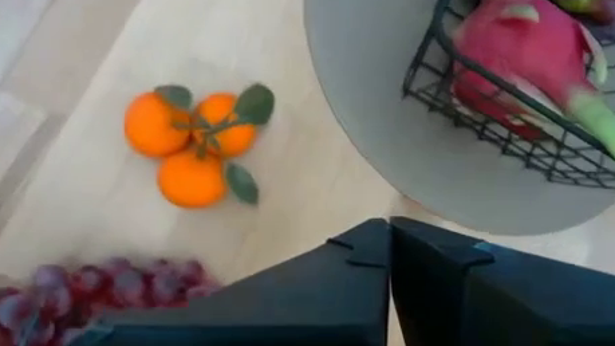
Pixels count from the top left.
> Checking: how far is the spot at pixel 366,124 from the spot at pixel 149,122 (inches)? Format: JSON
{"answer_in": 6.2}
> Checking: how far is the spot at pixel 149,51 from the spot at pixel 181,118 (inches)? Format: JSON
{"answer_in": 2.6}
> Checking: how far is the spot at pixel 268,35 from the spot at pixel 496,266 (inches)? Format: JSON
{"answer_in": 11.8}
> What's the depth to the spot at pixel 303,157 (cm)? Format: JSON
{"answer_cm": 32.9}
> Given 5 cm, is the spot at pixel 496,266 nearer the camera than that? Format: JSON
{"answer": false}
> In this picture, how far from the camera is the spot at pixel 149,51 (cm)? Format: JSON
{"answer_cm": 31.4}
